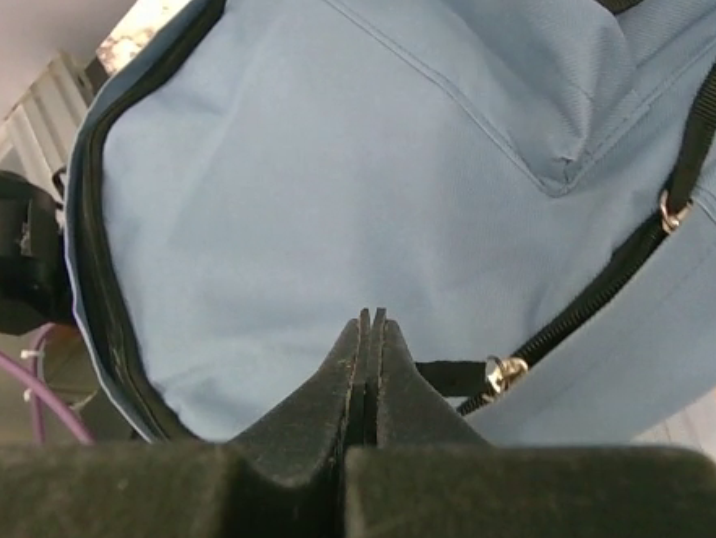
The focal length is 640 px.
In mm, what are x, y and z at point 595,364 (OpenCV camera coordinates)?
(72, 29, 189)

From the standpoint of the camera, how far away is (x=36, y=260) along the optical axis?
392mm

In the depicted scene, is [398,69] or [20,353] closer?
[398,69]

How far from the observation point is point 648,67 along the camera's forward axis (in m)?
0.199

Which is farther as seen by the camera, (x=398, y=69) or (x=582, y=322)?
(x=398, y=69)

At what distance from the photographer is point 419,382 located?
4.05 inches

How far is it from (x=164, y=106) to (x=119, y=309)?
114 millimetres

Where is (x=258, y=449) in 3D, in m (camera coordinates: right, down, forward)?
(-0.012, 0.021, 0.077)

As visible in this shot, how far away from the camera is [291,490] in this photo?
0.143 ft

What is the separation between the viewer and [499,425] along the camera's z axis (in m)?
0.188

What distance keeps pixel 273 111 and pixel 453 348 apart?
0.147 metres

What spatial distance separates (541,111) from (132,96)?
0.235 meters

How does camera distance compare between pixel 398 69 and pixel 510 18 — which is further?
pixel 398 69

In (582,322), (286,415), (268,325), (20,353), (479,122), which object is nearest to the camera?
(286,415)

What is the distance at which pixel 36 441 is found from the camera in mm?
511

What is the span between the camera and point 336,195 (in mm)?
264

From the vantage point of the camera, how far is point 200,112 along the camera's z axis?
0.327 meters

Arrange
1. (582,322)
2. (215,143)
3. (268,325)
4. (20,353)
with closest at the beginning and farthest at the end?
(582,322) < (268,325) < (215,143) < (20,353)

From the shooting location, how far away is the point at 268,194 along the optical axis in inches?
11.22

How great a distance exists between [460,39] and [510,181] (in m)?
0.063

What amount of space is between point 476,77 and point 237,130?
0.122 metres

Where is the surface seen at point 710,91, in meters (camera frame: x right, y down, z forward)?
(0.109, -0.055, 0.187)
